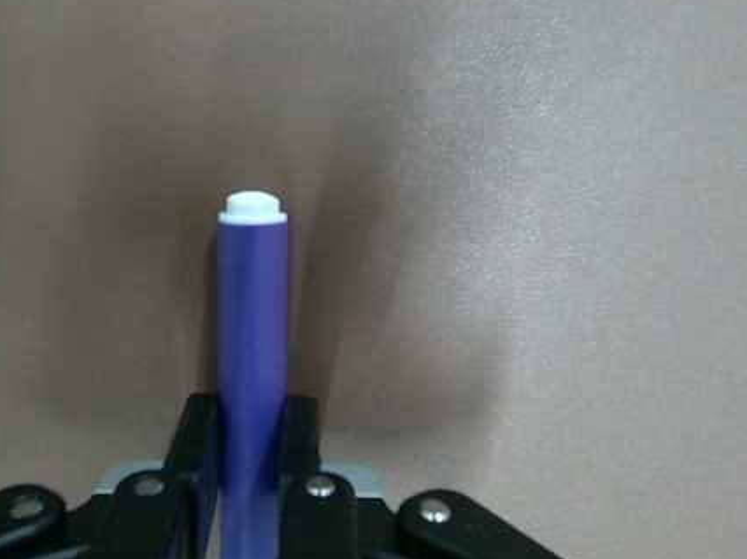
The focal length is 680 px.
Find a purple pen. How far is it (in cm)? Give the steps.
Pixel: (255, 242)
Edges: (221, 392), (284, 392)
Apparent size = 284 - 221 = 63 px
Real size ≈ 1.3 cm
Distance = focal length * real size / apparent size = 680 * 1.3 / 63 = 14.0 cm
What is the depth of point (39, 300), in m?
0.157
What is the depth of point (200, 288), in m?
0.153
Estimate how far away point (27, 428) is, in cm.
15.9
